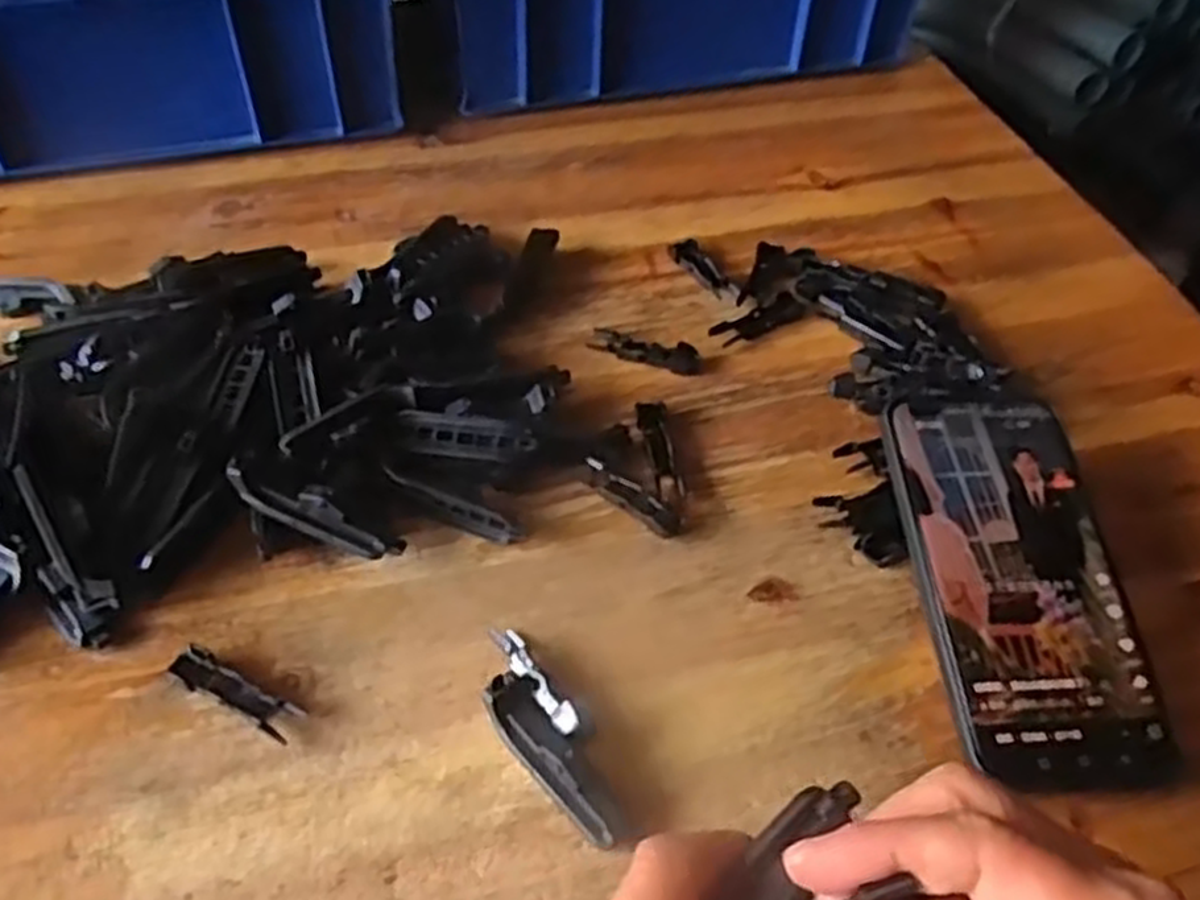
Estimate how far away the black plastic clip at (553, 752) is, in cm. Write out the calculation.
Opposite edges: (494, 630), (613, 847)
Real size across the view ≈ 8.8 cm
Size in the image = √((613 - 494)² + (847 - 630)²) = 247 px
Focal length ≈ 980 px
Distance = focal length × real size / size in the image = 980 × 8.8 / 247 = 34.9 cm
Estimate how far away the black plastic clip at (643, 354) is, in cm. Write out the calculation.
Opposite edges: (591, 335), (701, 364)
Real size across the view ≈ 5.7 cm
Size in the image = √((701 - 591)² + (364 - 335)²) = 114 px
Distance = focal length × real size / size in the image = 980 × 5.7 / 114 = 49.0 cm
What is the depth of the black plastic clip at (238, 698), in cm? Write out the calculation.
Opposite edges: (167, 668), (287, 742)
Real size across the view ≈ 5.1 cm
Size in the image = √((287 - 167)² + (742 - 668)²) = 141 px
Distance = focal length × real size / size in the image = 980 × 5.1 / 141 = 35.4 cm
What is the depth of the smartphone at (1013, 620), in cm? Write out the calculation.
Opposite edges: (971, 402), (1080, 790)
Real size across the view ≈ 15.7 cm
Size in the image = √((1080 - 971)² + (790 - 402)²) = 403 px
Distance = focal length × real size / size in the image = 980 × 15.7 / 403 = 38.2 cm
